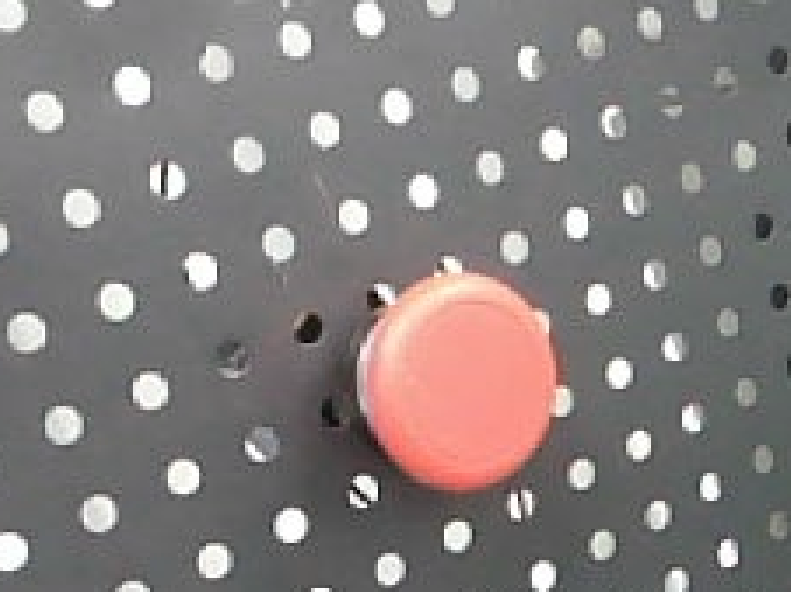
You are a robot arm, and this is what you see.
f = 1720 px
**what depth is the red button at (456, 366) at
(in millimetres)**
about 302 mm

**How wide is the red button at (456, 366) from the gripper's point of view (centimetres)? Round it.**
about 4 cm

